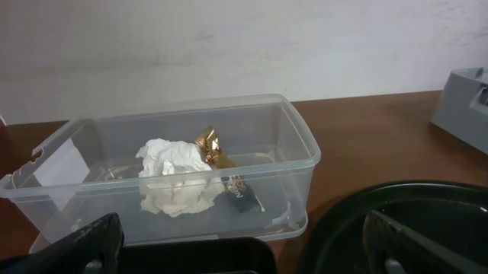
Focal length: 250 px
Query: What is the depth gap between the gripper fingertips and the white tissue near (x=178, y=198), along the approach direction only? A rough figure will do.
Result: 12 centimeters
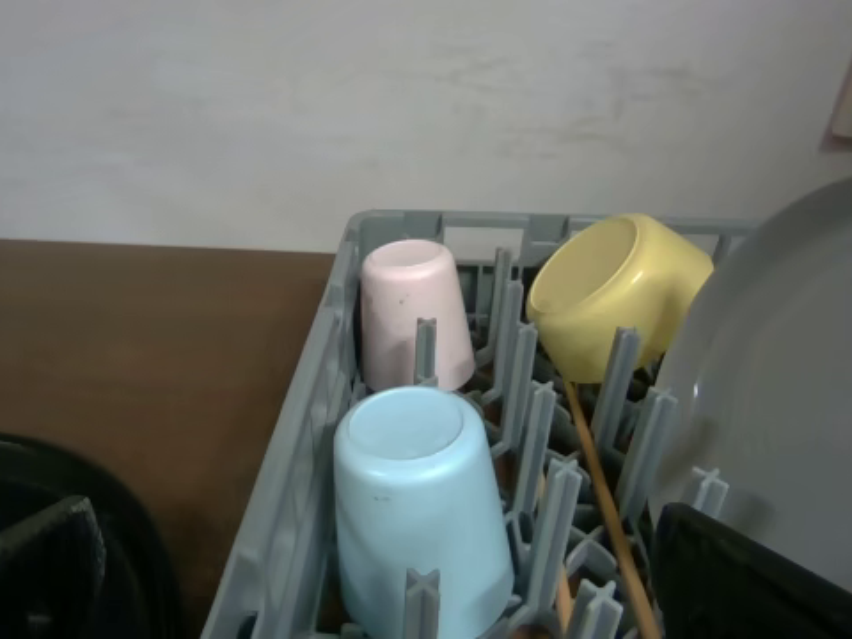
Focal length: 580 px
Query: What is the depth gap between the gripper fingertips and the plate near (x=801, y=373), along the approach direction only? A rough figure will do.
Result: 16 centimeters
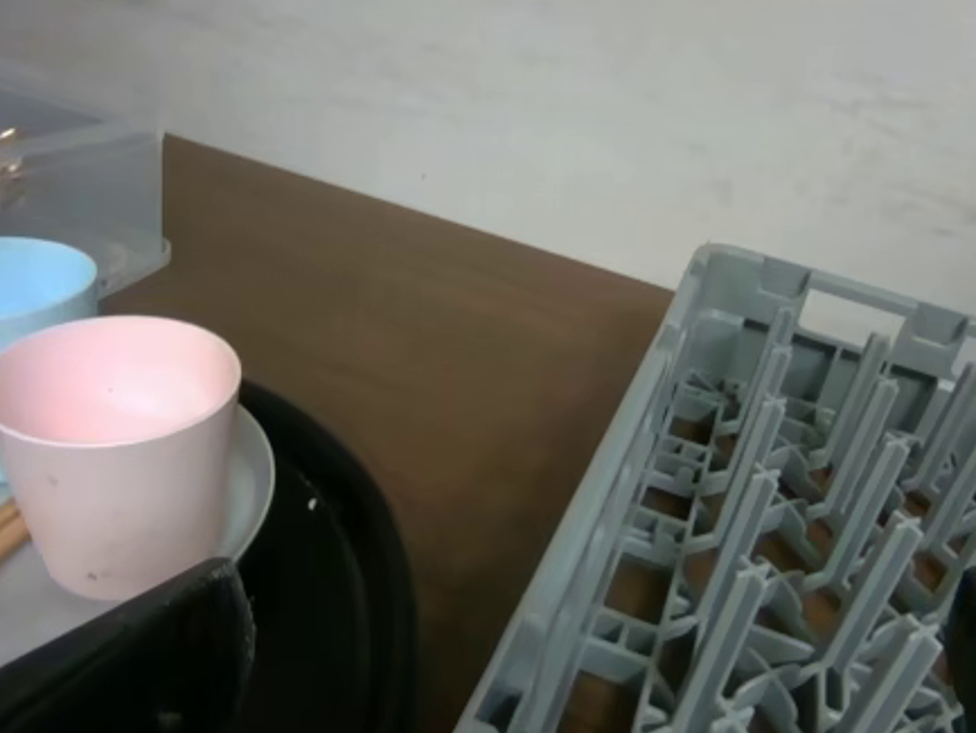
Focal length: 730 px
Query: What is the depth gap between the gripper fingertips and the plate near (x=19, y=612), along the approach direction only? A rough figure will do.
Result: 12 centimeters
